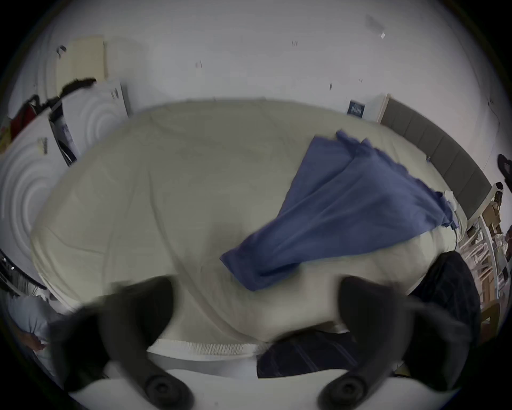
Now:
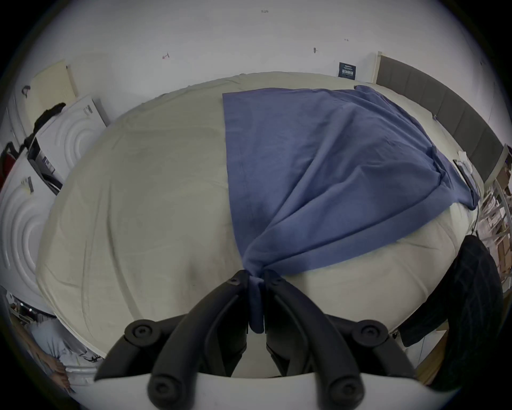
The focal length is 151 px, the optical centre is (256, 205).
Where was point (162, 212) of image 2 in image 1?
[216, 206]
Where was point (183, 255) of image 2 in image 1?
[235, 236]
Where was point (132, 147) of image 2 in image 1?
[172, 146]
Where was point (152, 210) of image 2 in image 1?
[206, 202]
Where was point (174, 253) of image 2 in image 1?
[227, 234]
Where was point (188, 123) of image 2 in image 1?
[227, 140]
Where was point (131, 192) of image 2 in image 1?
[181, 185]
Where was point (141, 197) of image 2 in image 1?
[193, 191]
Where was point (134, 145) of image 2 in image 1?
[173, 144]
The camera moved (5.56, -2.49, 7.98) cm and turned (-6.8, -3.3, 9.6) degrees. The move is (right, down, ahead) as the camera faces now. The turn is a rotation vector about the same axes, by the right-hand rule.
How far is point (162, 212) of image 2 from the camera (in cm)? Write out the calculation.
Match in image 1: (216, 206)
Lens distortion: too large to triangulate
Depth ≈ 14.9 cm
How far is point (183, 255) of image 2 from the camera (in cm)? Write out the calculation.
Match in image 1: (235, 236)
Lens distortion: too large to triangulate
Depth ≈ 12.3 cm
